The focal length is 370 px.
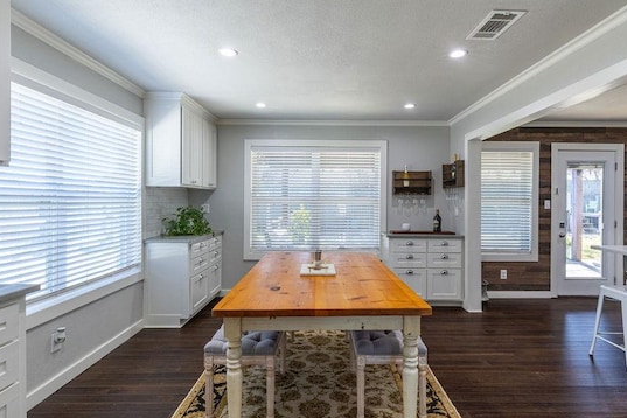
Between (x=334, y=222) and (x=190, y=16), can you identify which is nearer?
(x=190, y=16)

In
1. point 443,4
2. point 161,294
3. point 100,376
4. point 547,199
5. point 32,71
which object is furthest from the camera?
point 547,199

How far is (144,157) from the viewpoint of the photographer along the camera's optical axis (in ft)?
12.8

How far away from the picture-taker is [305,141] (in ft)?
16.8

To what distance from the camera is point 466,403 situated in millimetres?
2416

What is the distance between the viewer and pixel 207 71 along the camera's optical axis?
3.25m

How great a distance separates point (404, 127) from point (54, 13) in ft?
13.3

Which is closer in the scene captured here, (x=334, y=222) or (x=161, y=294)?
(x=161, y=294)

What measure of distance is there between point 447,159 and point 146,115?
388cm

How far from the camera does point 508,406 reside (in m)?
2.37

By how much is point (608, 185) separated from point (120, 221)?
6076mm

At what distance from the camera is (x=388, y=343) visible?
218cm

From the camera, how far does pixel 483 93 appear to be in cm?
380

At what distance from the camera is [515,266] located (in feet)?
16.4

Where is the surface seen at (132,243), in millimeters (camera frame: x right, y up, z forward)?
(-1795, -341, 3731)

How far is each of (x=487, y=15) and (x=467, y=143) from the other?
2.44 metres

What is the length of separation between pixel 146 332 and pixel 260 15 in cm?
319

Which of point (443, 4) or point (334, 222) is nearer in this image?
point (443, 4)

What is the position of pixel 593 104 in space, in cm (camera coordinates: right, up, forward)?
(318, 118, 406)

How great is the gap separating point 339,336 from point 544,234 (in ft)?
11.1

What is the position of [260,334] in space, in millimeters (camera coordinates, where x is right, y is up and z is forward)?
(-330, -796, 2366)

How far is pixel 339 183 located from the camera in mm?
5173

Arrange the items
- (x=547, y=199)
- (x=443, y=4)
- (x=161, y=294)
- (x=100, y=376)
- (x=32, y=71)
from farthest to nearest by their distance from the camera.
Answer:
(x=547, y=199), (x=161, y=294), (x=100, y=376), (x=32, y=71), (x=443, y=4)
